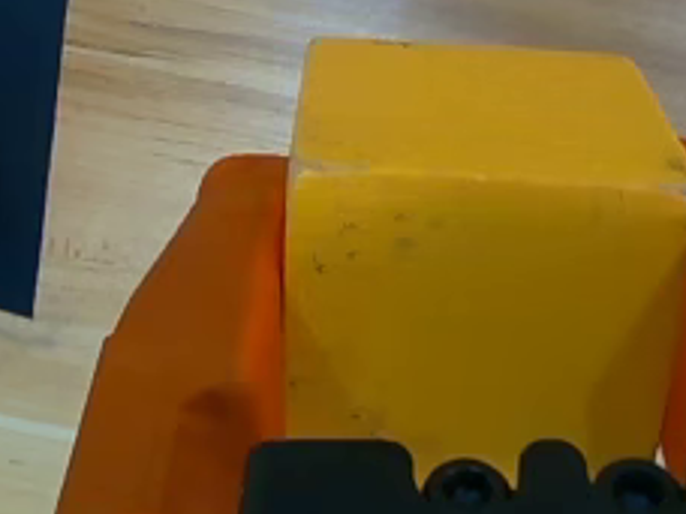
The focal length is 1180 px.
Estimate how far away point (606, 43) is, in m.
0.24
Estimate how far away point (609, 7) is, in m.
0.24
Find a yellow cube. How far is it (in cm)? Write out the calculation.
Pixel: (494, 205)
Edges: (288, 251), (681, 272)
Apparent size = sqrt((681 - 288)^2 + (272 - 251)^2) = 394 px
Physical size: about 4.1 cm
Depth = focal length * physical size / apparent size = 1180 * 4.1 / 394 = 12.3 cm
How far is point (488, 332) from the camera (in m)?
0.13
